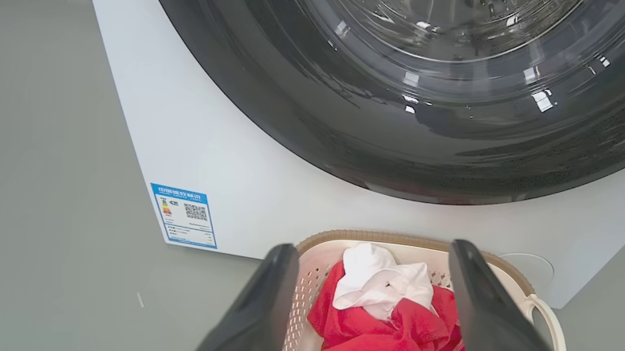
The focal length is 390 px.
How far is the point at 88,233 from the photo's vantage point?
0.561m

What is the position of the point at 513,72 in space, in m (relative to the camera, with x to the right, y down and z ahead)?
(0.176, -0.092, 0.322)

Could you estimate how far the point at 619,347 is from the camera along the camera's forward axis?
50.9cm

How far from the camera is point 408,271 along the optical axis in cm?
38.8

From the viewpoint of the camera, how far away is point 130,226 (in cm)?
57.7

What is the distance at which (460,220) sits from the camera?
434 millimetres

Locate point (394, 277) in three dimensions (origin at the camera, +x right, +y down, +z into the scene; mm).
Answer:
(84, 105, 386)

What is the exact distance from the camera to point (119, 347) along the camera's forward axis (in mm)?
459

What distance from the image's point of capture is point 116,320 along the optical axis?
18.96 inches

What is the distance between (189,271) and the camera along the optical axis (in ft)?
1.756

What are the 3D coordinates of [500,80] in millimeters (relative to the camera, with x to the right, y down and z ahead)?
(167, -86, 330)

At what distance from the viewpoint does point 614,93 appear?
29.8 centimetres
